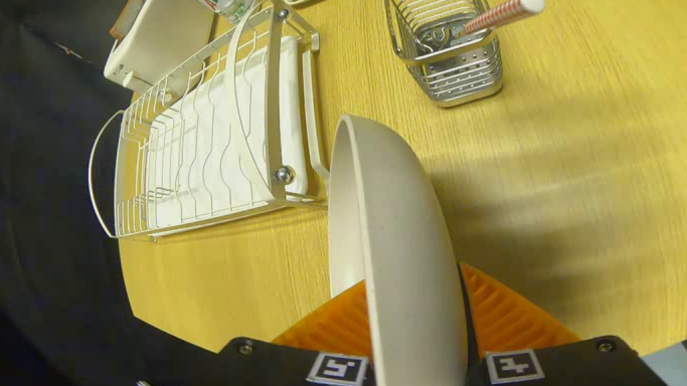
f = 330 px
**What's the distance to the yellow wood-grain desk near [634, 98] from the camera position? Measure in cm.**
Around 18.4 cm.

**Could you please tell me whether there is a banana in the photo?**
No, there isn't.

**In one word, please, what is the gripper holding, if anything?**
Dish

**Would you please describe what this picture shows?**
A gripper with orange fingers holds a pale dish over a yellow wood-grain table, with a white dish rack, a white appliance and a metal wire basket holding utensils nearby.

